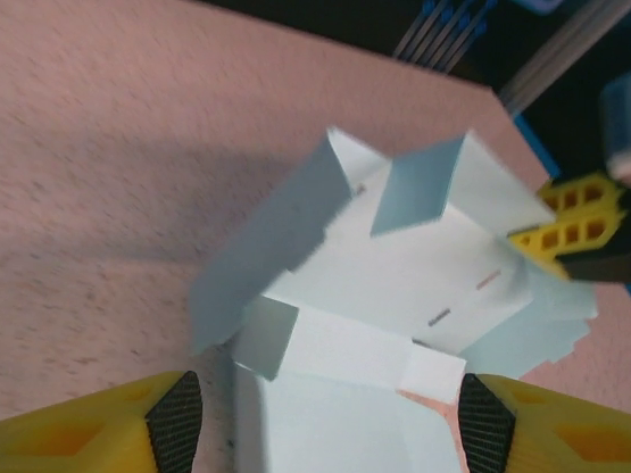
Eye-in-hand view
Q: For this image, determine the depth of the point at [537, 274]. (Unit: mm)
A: I'd say 278 millimeters.
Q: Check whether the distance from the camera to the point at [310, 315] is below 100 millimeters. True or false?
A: False
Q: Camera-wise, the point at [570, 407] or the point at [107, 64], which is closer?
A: Looks like the point at [570, 407].
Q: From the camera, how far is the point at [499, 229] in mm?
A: I'd estimate 252 millimeters.
